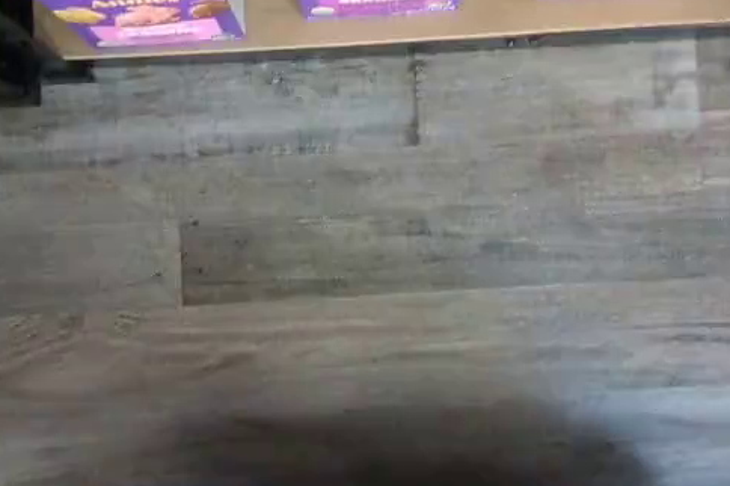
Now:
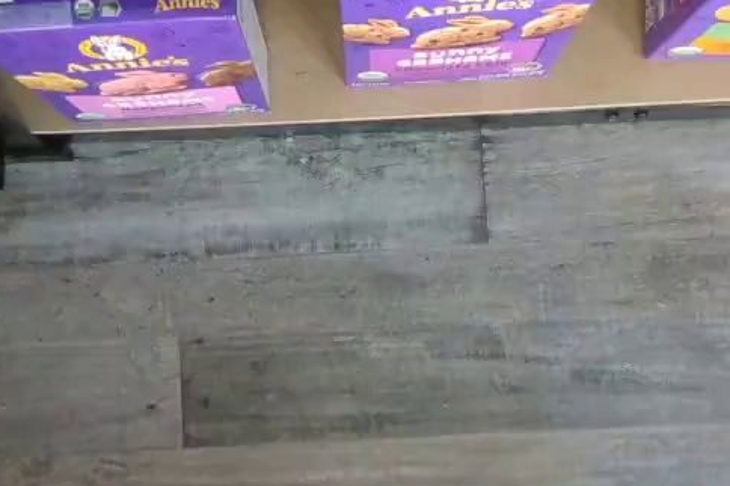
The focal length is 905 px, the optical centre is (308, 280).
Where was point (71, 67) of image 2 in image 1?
[95, 3]
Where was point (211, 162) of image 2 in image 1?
[203, 82]
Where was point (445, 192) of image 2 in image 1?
[386, 105]
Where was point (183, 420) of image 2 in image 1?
[182, 284]
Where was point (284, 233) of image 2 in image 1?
[260, 139]
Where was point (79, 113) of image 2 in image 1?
[99, 41]
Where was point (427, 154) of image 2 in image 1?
[373, 75]
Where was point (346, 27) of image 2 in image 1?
out of view
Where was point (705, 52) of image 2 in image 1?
out of view
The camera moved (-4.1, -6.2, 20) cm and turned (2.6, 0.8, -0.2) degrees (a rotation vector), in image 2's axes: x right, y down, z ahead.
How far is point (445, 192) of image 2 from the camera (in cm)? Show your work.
Match in image 1: (386, 105)
Lens distortion: small
Without the rotation = (386, 105) rotated by (-2.6, -0.8, 0.2) degrees = (373, 148)
Shift in x = 373 - 445 = -72 px
Pixels from centre = 373 - 308 = 65 px
Depth = (focal length × move right - pixels from centre × move ahead) / shift = (905 × (-4.1) - 65 × 20) / (-72) = (-3710.5 - 1300) / (-72) = -5010.5 / (-72) = 69.6 cm
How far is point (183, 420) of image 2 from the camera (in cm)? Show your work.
Match in image 1: (182, 284)
Lens distortion: small
Without the rotation = (182, 284) rotated by (-2.6, -0.8, 0.2) degrees = (169, 325)
Shift in y = 325 - 420 = -95 px
Pixels from centre = 325 - 280 = 45 px
Depth = (focal length × move down - pixels from centre × move ahead) / shift = (905 × (-6.2) - 45 × 20) / (-95) = (-5611 - 900) / (-95) = -6511 / (-95) = 68.5 cm
